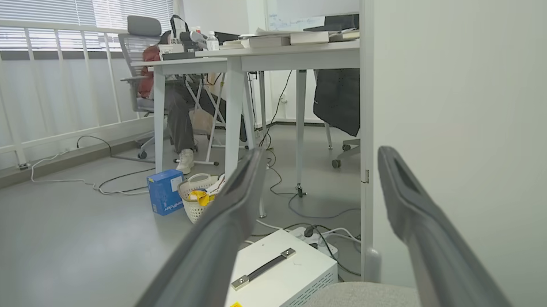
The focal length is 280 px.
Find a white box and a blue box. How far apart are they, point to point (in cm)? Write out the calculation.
White box: pixel (273, 296), depth ≈ 62.2 cm
Blue box: pixel (163, 182), depth ≈ 127.9 cm
Offset in the image plane ≈ 60.7 cm
Depth offset = 127.9 - 62.2 = 65.7 cm
Distance = √(offset in the image plane² + depth offset²) = √(60.7² + 65.7²) = 89.4 cm
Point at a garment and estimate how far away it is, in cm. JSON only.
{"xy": [337, 81], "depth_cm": 163.4}
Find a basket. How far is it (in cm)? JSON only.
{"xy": [199, 181], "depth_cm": 132.2}
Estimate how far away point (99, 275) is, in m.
0.927
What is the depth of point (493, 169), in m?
0.501
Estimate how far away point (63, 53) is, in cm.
193.1
